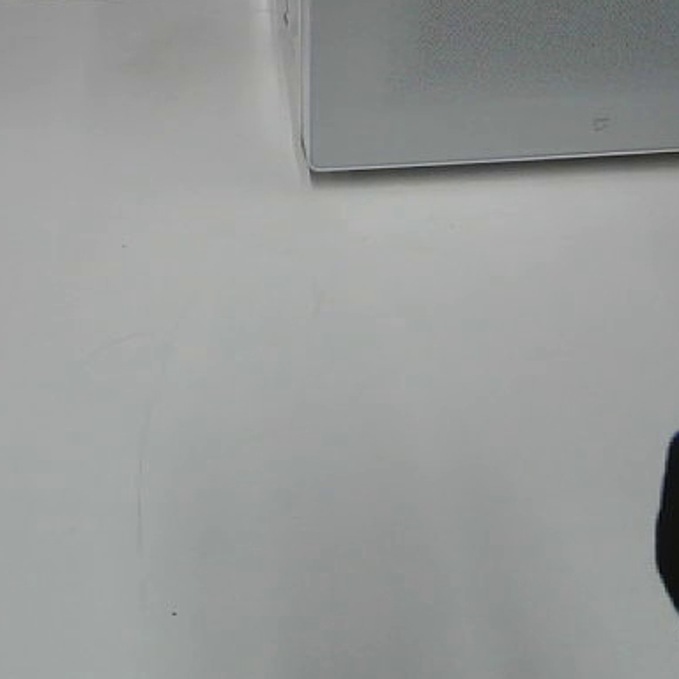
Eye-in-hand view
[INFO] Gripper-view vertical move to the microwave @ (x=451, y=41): up
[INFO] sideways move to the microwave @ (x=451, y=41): right 0.078 m
